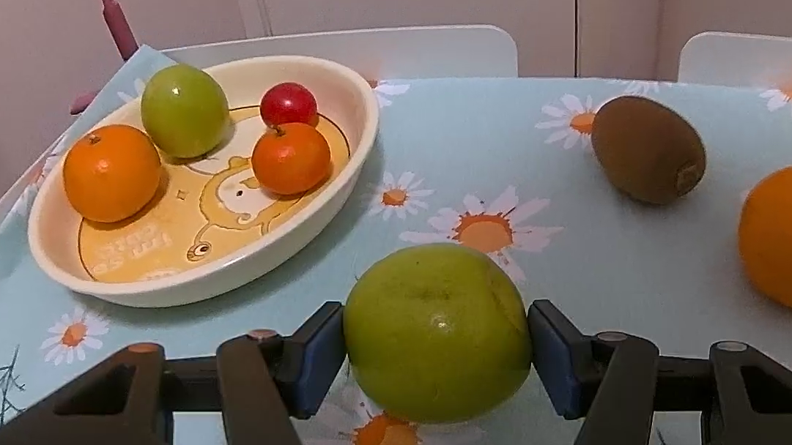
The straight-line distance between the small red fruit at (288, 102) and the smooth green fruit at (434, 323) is 207 millimetres.
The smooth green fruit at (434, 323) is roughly 46 millimetres across.
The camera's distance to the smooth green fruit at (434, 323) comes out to 124 millimetres.
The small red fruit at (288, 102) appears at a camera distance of 296 millimetres.
